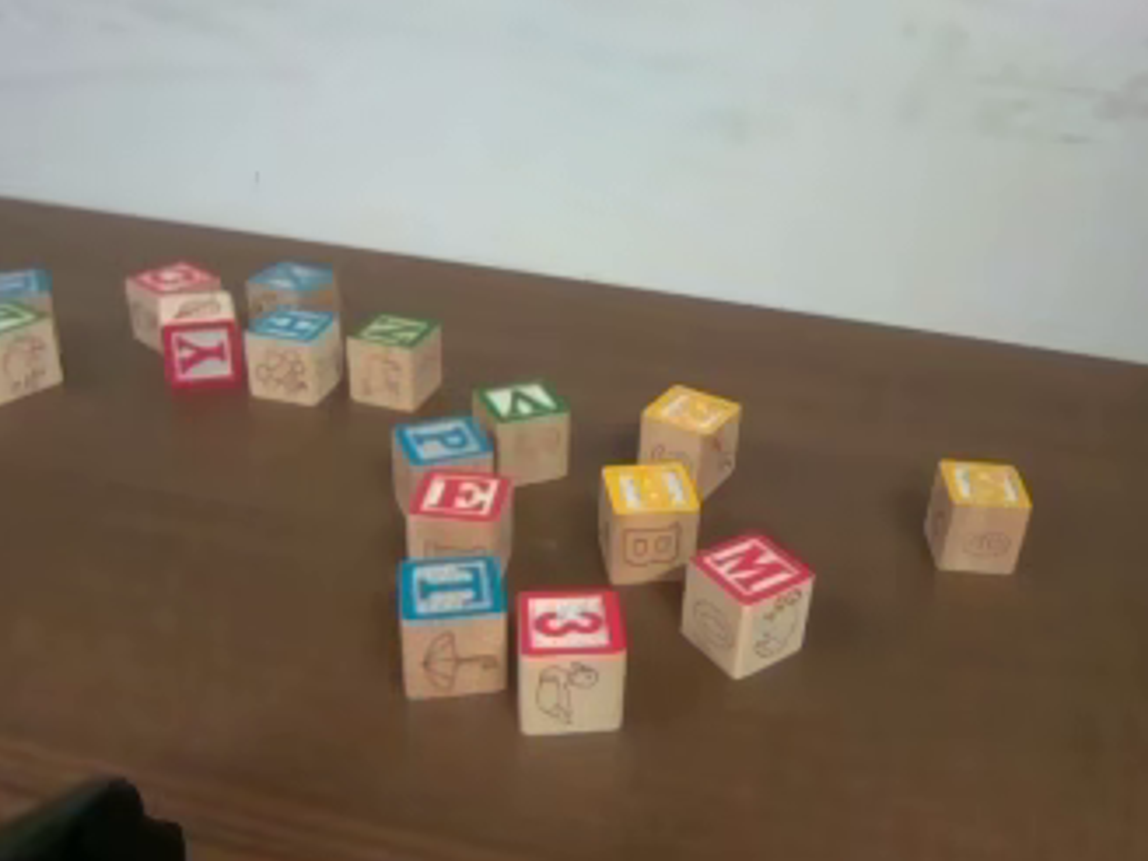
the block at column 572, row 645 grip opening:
3.0 cm.
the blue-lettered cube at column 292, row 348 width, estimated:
3.9 cm.
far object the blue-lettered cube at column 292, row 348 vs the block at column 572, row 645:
The blue-lettered cube.
